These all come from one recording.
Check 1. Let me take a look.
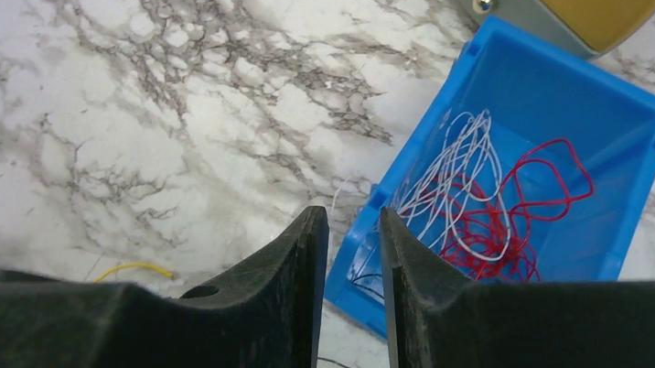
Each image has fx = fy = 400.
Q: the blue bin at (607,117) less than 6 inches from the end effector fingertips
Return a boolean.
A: False
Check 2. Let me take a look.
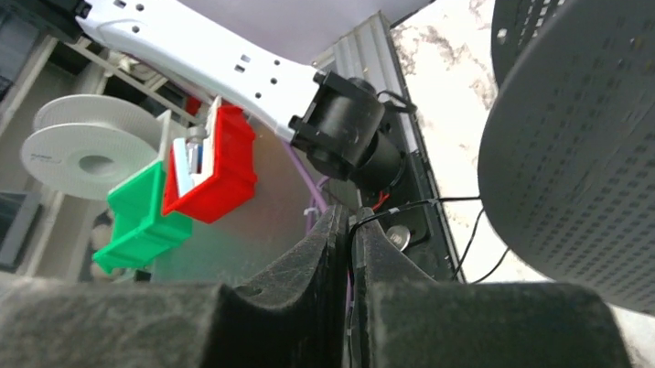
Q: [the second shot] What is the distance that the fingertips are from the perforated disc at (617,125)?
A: 3.6 inches.
